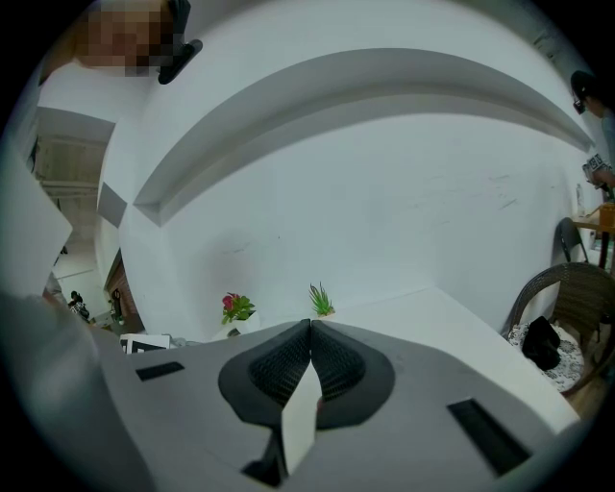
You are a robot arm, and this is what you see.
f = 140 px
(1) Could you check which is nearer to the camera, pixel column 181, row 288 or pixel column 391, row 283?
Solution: pixel column 391, row 283
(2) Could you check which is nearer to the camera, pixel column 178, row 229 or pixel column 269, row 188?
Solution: pixel column 269, row 188
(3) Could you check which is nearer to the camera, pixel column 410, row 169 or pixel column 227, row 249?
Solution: pixel column 410, row 169
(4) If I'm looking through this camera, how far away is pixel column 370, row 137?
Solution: 0.373 metres
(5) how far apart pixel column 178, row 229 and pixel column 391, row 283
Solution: 0.978 metres
